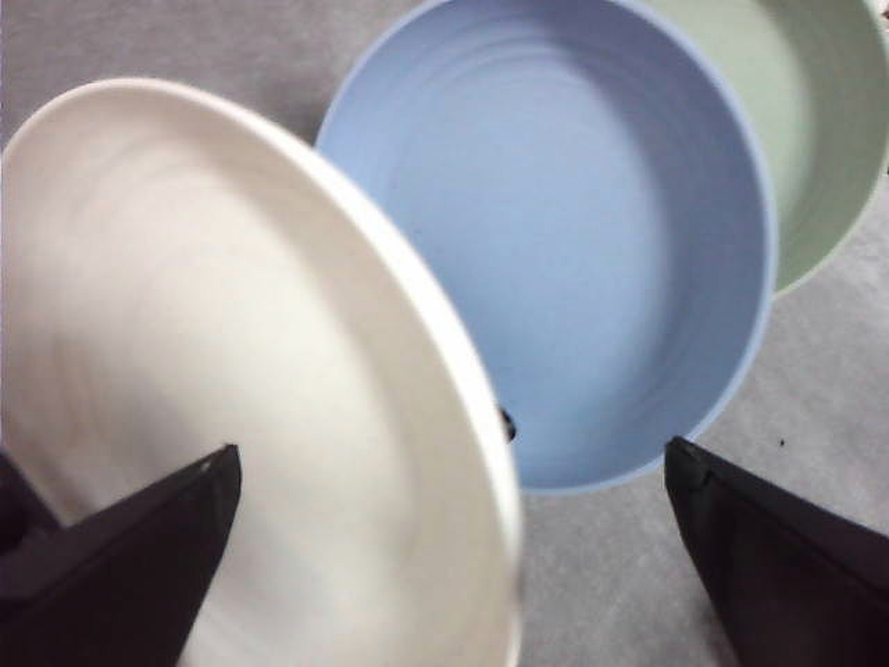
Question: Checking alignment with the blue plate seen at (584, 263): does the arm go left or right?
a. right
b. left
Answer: a

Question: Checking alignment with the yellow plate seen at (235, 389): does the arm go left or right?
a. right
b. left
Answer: b

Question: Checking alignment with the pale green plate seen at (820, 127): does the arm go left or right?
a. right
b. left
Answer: a

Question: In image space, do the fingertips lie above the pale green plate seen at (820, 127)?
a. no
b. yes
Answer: a

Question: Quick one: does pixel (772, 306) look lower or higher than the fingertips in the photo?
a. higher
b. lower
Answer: a

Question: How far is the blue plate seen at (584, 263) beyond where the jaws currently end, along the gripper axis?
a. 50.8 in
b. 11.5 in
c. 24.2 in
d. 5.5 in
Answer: d

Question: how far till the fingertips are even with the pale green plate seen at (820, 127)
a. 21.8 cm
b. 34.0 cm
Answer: a

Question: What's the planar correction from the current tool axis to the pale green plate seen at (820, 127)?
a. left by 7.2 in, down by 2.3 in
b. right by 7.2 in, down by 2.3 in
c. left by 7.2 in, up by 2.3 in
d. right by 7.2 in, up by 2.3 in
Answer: d

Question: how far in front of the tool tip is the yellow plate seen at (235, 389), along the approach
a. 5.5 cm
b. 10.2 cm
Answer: a

